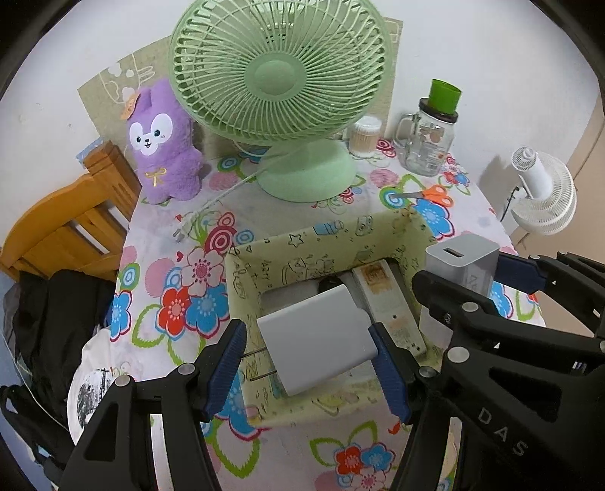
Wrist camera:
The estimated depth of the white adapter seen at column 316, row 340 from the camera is 9.7 cm.
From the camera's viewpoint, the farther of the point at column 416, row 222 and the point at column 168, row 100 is the point at column 168, row 100.
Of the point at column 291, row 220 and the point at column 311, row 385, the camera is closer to the point at column 311, row 385.
